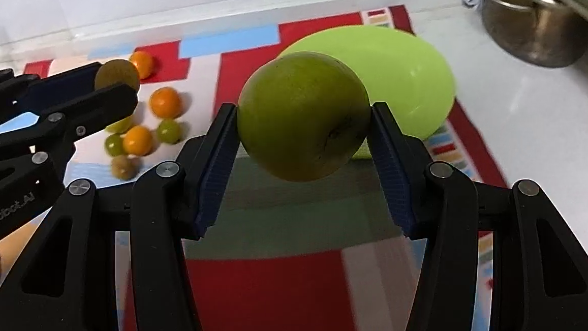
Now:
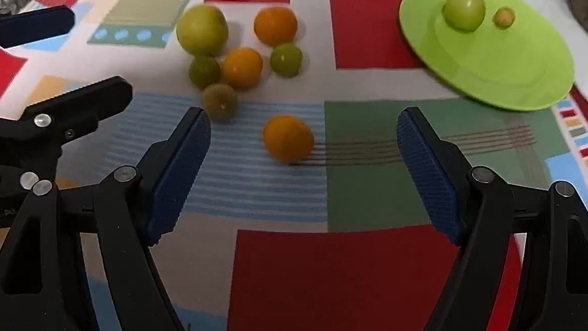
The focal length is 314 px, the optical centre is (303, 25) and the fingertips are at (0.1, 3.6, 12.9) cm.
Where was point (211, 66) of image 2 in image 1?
[116, 141]
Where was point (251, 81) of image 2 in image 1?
[145, 150]
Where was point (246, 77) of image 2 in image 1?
[140, 148]
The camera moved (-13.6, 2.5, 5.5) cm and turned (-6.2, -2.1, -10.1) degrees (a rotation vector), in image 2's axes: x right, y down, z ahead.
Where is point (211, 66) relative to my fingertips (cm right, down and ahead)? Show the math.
Match in image 1: (116, 141)
Lens distortion: too large to triangulate
Depth by eye ≈ 25.0 cm
Right of the camera ≈ -7.6 cm
Down from the camera ≈ 3.4 cm
Offset = (right, down, depth) - fingertips = (-7.6, 3.4, 25.0) - (0.1, 3.6, 12.9) = (-7.7, -0.2, 12.1) cm
Between the fingers? no
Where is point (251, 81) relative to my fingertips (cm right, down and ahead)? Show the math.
Match in image 1: (145, 150)
Lens distortion: too large to triangulate
Depth by eye ≈ 25.0 cm
Right of the camera ≈ -4.2 cm
Down from the camera ≈ 4.6 cm
Offset = (right, down, depth) - fingertips = (-4.2, 4.6, 25.0) - (0.1, 3.6, 12.9) = (-4.3, 1.0, 12.1) cm
Between the fingers? no
